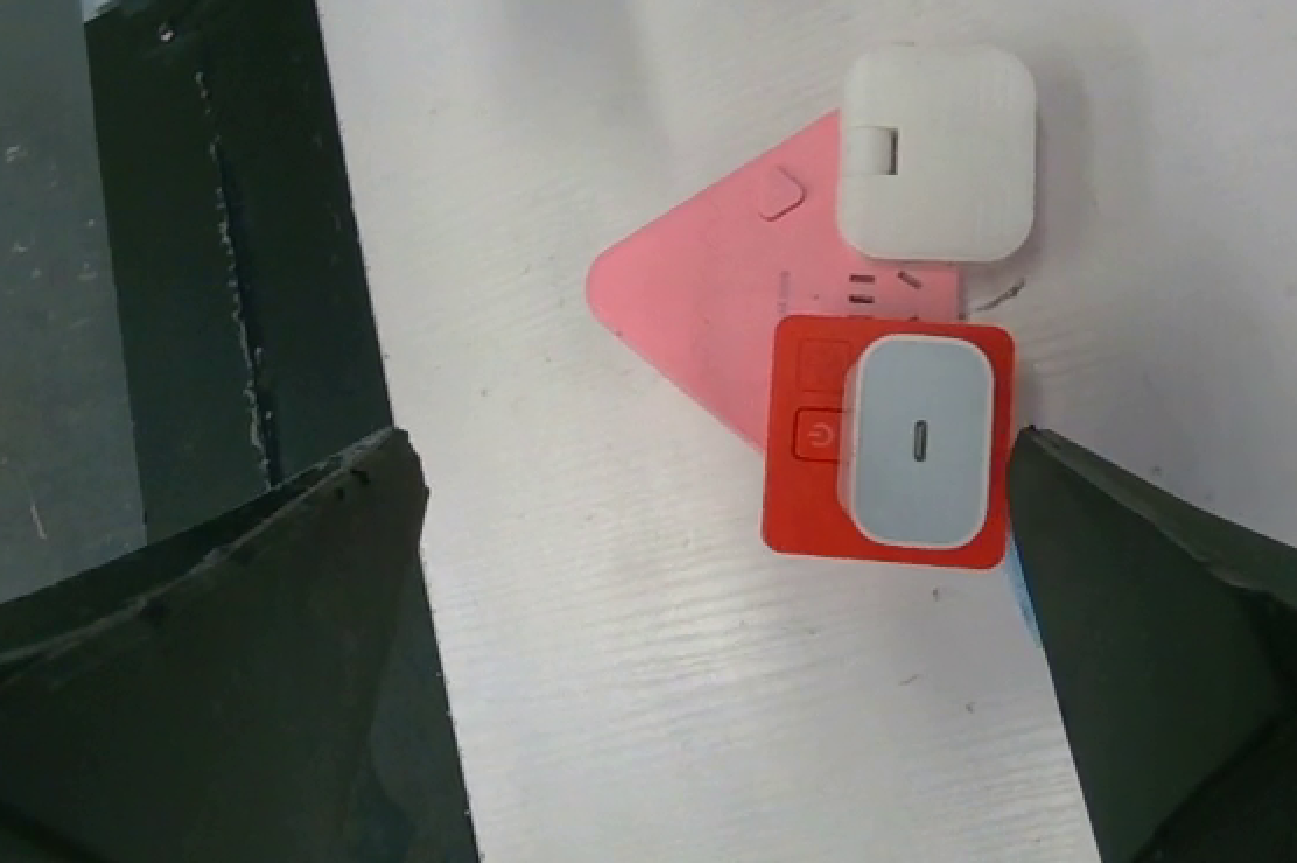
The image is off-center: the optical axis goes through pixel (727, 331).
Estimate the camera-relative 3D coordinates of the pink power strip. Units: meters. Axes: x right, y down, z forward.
(0.005, -0.021, 0.311)
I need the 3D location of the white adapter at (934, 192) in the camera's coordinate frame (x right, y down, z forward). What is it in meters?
(0.060, -0.040, 0.291)
